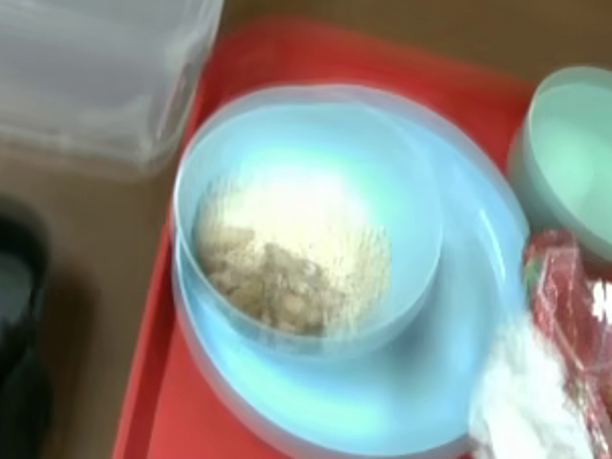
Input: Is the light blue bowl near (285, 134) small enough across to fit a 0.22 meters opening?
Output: yes
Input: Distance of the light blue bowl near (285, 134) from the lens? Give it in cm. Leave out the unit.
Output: 32.9
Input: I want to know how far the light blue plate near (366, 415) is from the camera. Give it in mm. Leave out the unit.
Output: 294
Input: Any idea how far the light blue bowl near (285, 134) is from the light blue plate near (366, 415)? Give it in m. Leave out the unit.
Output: 0.137
